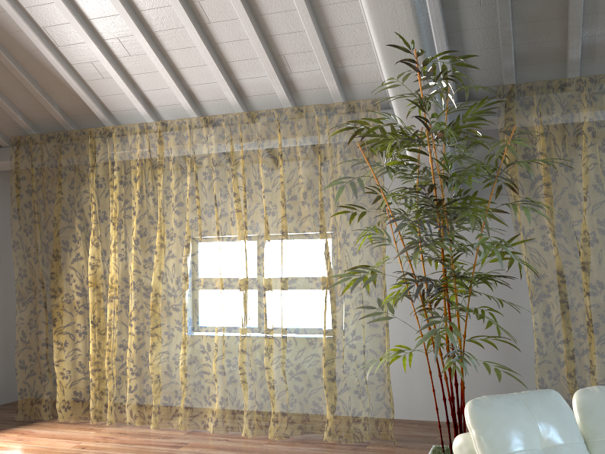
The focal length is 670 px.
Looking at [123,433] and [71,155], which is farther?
[71,155]

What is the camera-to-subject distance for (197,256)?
14.5 metres

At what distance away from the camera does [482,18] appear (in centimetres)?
449

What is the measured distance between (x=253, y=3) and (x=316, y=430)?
918cm

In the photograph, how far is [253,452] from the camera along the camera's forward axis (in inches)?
189

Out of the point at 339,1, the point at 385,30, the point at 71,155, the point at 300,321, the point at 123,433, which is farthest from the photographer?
the point at 71,155

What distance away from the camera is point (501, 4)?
4289 mm

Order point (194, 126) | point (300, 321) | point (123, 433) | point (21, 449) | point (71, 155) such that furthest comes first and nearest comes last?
1. point (71, 155)
2. point (194, 126)
3. point (300, 321)
4. point (123, 433)
5. point (21, 449)

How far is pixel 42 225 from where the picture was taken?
16.1 metres

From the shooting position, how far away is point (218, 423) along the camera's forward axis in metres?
13.1

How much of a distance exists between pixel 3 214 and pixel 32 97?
152cm

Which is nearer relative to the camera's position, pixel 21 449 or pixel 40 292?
pixel 21 449

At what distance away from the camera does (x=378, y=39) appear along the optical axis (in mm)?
3988

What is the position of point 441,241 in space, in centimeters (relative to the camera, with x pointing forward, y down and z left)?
(373, 8, -76)

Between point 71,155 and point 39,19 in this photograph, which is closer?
point 39,19

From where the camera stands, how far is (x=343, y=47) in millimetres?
4882

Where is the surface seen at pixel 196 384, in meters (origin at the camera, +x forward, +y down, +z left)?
(13.97, 3.24, 2.19)

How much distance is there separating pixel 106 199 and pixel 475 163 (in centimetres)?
1322

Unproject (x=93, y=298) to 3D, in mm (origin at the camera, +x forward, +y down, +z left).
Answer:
(23318, 2467, 7264)

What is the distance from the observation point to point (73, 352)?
50.6ft

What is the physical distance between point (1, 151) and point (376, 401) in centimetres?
797

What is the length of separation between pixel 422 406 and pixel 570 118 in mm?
6416

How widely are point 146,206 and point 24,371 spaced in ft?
16.2
